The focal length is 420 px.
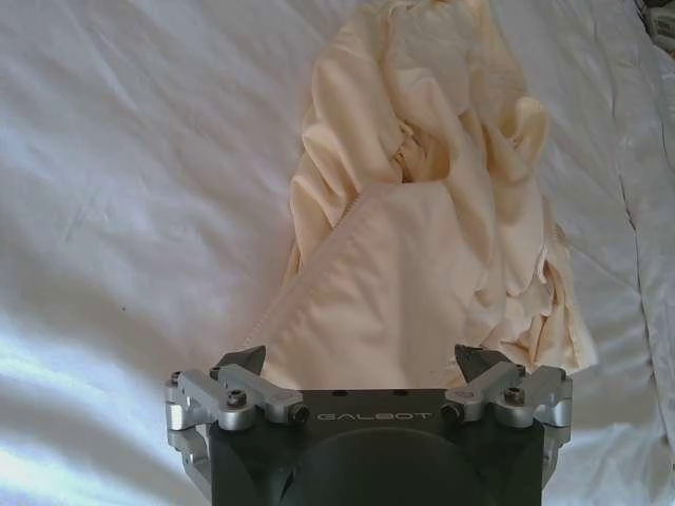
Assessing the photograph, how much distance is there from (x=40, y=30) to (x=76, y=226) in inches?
4.21

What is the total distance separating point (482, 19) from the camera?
566 millimetres

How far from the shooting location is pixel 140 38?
0.844ft

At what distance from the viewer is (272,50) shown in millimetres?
324

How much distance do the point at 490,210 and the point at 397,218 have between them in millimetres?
95

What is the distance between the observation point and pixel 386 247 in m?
0.278

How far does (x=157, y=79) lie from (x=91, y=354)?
0.558ft

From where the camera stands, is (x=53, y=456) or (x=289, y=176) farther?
(x=289, y=176)

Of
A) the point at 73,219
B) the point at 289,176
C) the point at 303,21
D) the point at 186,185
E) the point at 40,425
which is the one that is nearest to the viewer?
the point at 40,425

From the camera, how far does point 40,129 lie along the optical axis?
0.217 meters

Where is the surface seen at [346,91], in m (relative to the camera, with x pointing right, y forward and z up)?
(0.005, 0.322, 0.130)

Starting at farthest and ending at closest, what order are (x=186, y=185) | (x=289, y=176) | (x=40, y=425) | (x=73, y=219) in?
(x=289, y=176)
(x=186, y=185)
(x=73, y=219)
(x=40, y=425)

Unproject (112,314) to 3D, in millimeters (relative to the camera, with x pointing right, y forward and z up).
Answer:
(-120, 218, -30)

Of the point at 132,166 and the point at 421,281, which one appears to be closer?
the point at 132,166

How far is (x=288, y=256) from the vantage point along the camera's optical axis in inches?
11.43

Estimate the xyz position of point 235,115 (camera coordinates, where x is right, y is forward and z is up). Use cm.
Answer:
(-7.3, 29.1, 10.0)

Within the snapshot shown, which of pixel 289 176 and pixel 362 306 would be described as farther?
pixel 289 176

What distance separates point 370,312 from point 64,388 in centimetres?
16.9

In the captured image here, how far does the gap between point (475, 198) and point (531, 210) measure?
7.7 centimetres

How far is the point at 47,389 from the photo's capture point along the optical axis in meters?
0.195

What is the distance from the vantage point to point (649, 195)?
2.724 feet

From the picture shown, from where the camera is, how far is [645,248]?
2.483 ft
